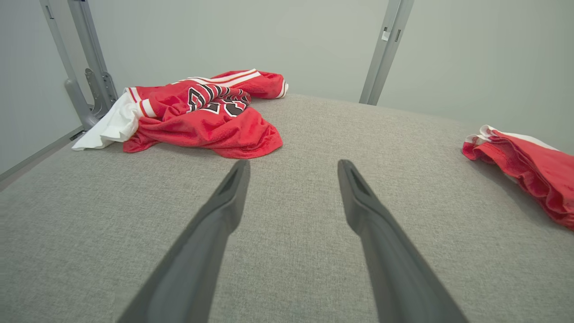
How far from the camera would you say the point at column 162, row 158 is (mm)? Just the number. 259
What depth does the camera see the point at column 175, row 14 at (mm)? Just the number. 689
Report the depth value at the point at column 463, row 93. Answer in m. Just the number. 0.748
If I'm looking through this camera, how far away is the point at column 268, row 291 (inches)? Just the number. 6.6
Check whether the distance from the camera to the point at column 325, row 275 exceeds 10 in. No.
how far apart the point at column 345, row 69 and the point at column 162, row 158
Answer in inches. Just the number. 26.1
